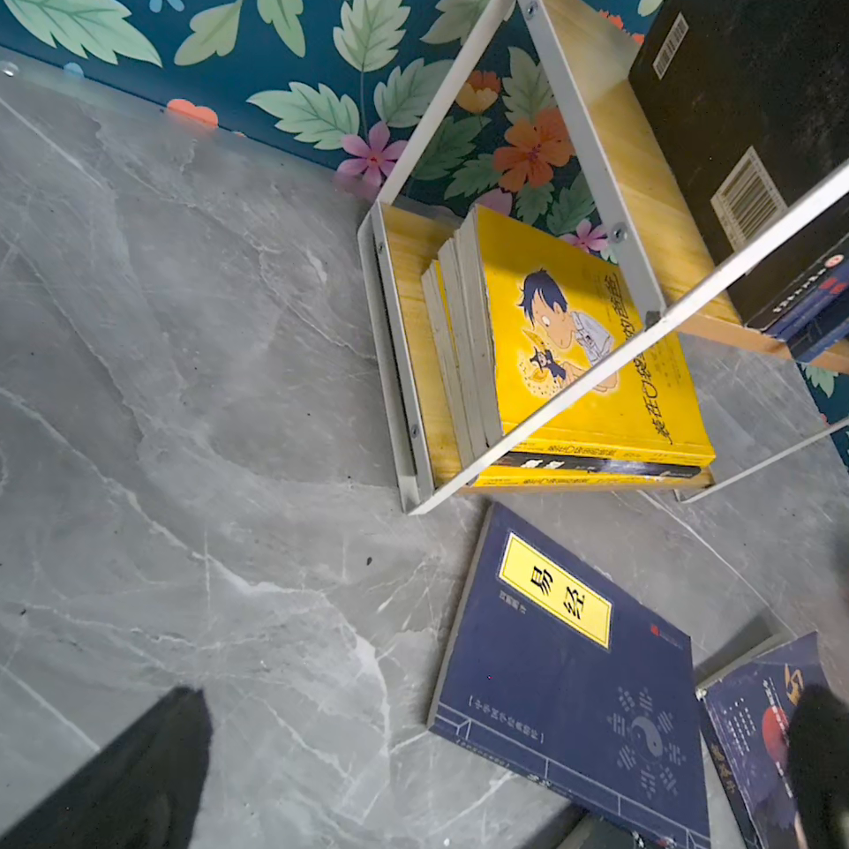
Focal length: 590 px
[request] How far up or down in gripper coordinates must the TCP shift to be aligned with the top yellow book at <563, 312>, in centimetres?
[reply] Go 5.1 centimetres down.
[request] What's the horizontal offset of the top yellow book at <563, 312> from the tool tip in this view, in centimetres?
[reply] Roughly 4.6 centimetres to the right.
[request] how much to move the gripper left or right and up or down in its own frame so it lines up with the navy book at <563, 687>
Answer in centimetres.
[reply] Move the gripper 4.0 centimetres to the right and 22.5 centimetres down.
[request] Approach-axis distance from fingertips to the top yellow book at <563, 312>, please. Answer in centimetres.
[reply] About 31.4 centimetres, forward only.
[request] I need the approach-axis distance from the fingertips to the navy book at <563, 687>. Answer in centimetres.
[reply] The navy book at <563, 687> is 18.0 centimetres ahead.
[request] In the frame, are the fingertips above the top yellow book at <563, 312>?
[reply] No.
